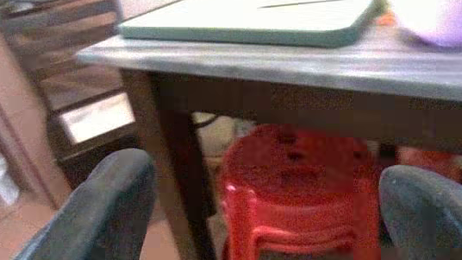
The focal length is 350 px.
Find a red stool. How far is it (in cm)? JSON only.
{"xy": [299, 204], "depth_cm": 59.8}
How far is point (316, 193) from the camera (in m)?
0.610
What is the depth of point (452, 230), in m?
0.070
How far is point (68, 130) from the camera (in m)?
0.994
